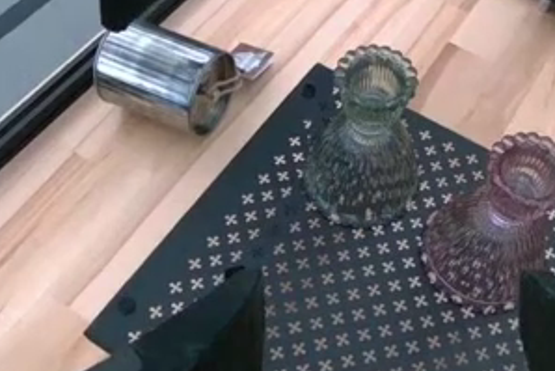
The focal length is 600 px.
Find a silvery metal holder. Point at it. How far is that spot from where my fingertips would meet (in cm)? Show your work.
Where the fingertips would meet: pixel (398, 301), depth ≈ 11.0 cm
Silvery metal holder: pixel (170, 77), depth ≈ 47.7 cm
Forward = object depth - fingertip depth = 47.7 - 11.0 = 36.7 cm
Right of the fingertips ≈ -14.6 cm
Down from the fingertips ≈ -11.3 cm
Straight-line distance = sqrt(forward^2 + right^2 + down^2) = sqrt(36.7^2 + (-14.6)^2 + (-11.3)^2) = 41.1 cm
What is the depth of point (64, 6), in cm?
183.4
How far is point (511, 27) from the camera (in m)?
0.613
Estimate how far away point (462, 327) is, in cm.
31.3
